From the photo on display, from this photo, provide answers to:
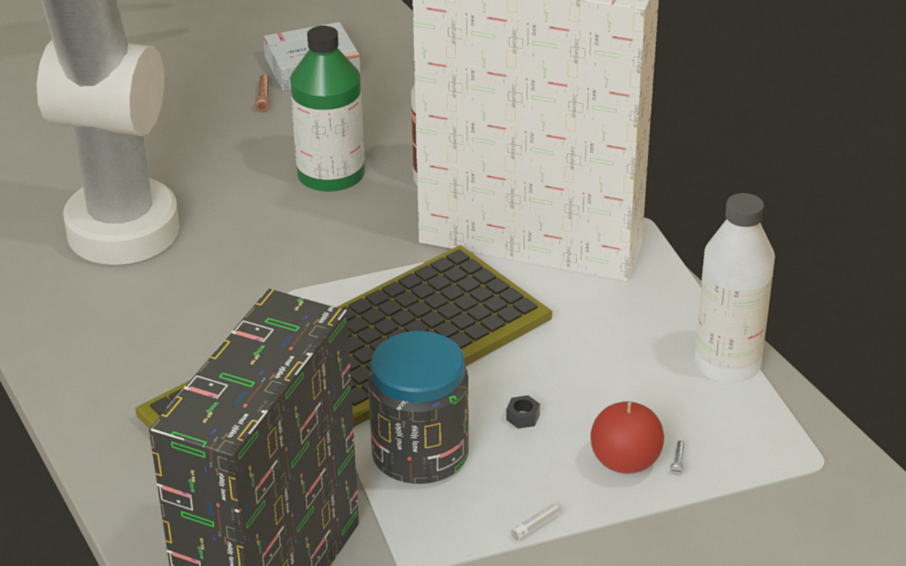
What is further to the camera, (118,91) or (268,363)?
(118,91)

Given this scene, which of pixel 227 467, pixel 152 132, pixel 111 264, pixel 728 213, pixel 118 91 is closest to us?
pixel 227 467

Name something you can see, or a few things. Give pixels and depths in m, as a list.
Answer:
- bolt [262, 95]: 1.938 m
- box [262, 443]: 1.241 m

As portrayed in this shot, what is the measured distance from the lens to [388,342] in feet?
4.814

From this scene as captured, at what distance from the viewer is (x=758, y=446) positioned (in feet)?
4.984

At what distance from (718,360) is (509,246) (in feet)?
0.813

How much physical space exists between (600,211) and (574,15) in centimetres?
20.0

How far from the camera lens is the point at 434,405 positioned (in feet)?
4.702

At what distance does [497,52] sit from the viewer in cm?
158.9

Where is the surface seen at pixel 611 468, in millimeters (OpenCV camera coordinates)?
(128, 150, 1477)

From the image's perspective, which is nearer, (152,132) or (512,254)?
(512,254)

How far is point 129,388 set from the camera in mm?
1588

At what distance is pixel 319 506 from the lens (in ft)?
4.483

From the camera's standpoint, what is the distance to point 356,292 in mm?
1687

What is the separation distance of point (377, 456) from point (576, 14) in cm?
40.8

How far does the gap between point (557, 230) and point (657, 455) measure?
0.952ft

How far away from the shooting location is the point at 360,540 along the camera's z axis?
1.442 meters

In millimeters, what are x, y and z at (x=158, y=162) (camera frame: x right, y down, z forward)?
(-300, -123, 1862)
